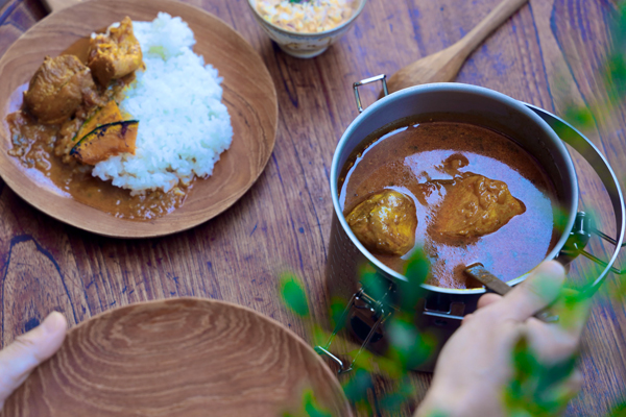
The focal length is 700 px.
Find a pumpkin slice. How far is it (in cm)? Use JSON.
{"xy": [106, 142], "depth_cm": 52.1}
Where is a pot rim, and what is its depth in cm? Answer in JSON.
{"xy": [452, 89], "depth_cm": 41.1}
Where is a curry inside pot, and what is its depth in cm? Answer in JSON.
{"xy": [450, 200], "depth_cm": 42.7}
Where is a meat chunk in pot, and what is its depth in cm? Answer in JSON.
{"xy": [475, 207], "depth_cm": 41.4}
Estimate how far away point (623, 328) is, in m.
0.498
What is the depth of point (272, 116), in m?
0.544
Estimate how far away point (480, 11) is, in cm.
60.0
